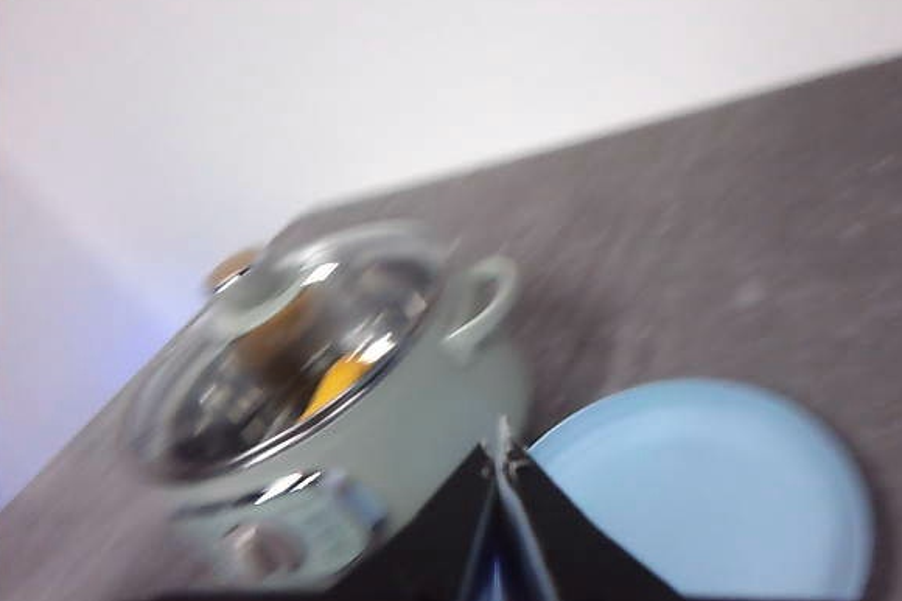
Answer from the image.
If this photo were cropped to just its left half, would most of the lid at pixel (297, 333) survive the crop?
yes
Would shifting the gripper slightly rightward, as seen by the camera, bring it nearer to the lid?
no
